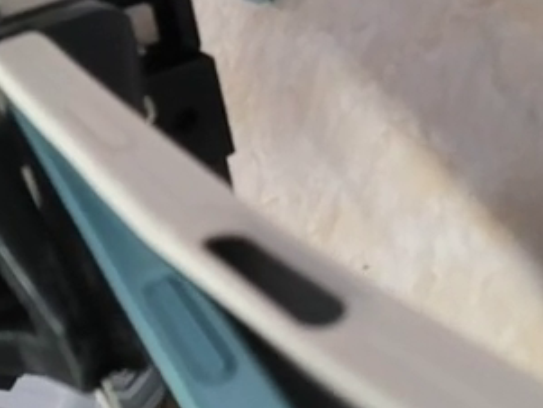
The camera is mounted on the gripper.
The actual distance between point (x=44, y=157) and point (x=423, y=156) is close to 6.1 inches.
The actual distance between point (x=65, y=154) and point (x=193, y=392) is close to 1.8 inches.
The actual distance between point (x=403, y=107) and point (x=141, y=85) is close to 4.8 inches.
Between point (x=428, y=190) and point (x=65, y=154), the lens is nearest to point (x=65, y=154).
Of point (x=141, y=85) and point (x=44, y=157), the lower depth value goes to point (x=44, y=157).
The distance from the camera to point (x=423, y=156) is 10.3 inches.
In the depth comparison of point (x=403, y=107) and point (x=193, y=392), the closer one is point (x=193, y=392).
